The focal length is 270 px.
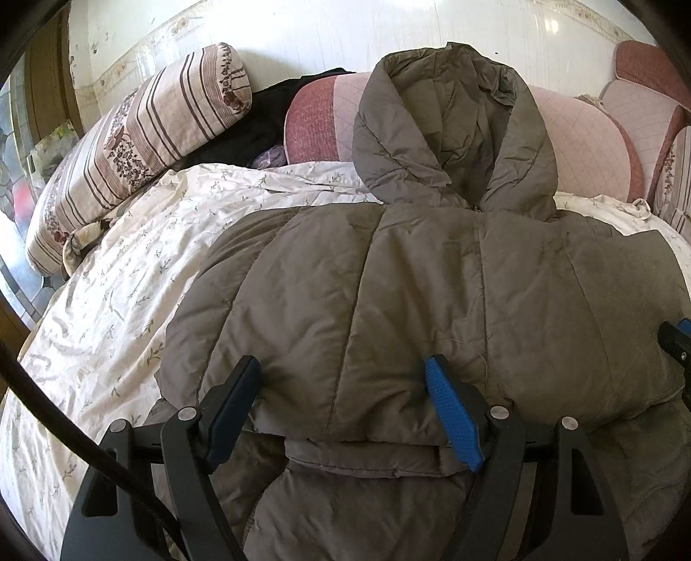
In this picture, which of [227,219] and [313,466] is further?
[227,219]

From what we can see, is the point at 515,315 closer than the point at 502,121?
Yes

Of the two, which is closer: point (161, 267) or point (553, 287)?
point (553, 287)

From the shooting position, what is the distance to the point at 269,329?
126mm

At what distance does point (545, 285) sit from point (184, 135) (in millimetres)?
563

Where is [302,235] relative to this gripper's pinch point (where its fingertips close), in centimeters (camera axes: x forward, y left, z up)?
(4.1, 2.7, 7.0)

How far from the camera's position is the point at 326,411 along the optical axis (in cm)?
10.0

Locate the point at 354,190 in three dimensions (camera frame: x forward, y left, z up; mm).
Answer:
(371, -16, 144)

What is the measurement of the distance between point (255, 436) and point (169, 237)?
0.354 meters

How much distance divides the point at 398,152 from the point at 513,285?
0.211 metres

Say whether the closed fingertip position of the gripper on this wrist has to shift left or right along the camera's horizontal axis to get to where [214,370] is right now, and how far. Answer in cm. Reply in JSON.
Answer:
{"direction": "left", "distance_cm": 6.3}

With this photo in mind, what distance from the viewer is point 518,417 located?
63 millimetres

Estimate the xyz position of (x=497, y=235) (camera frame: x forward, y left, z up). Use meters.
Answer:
(0.151, -0.100, 0.035)

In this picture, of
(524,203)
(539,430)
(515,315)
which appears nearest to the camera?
(539,430)

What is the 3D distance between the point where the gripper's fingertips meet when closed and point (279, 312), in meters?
0.040

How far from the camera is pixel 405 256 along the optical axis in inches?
5.71

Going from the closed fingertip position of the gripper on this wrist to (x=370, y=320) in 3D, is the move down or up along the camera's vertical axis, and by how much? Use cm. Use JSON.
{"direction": "up", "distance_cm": 2.0}

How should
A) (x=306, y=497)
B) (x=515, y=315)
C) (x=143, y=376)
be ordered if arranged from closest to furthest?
(x=306, y=497) < (x=515, y=315) < (x=143, y=376)

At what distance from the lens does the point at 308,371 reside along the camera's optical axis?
110 mm

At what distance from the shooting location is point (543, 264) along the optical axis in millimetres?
130

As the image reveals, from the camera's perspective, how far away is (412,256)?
5.69 inches

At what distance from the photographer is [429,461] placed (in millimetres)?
92

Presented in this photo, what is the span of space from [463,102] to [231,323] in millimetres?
395

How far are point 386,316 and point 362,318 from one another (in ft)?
0.037

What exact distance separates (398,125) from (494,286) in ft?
0.742

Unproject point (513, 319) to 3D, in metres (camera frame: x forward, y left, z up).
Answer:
(0.112, -0.084, -0.015)

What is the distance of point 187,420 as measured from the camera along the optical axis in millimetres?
65
